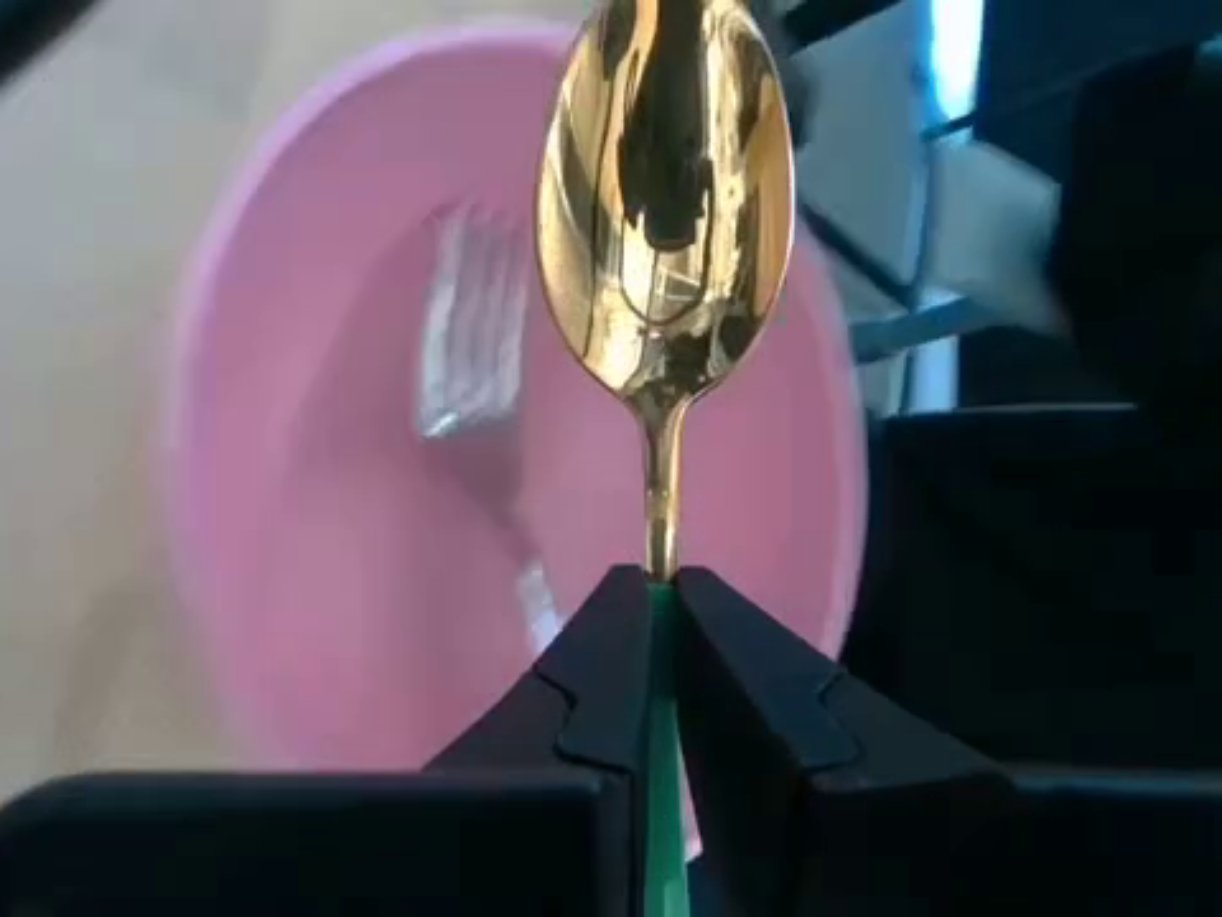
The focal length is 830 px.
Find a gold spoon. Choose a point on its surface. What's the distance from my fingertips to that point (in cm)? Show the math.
Where the fingertips would meet: pixel (665, 610), depth ≈ 11.0 cm
Gold spoon: pixel (665, 182), depth ≈ 10.7 cm
Ahead = object depth - fingertip depth = 10.7 - 11.0 = -0.3 cm
Right of the fingertips ≈ 0.0 cm
Down from the fingertips ≈ -5.6 cm
Distance = √(ahead² + right² + down²) = √((-0.3)² + 0.0² + (-5.6)²) = 5.6 cm
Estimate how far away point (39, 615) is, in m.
0.151
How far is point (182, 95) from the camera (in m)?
0.170
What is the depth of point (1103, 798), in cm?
3.5
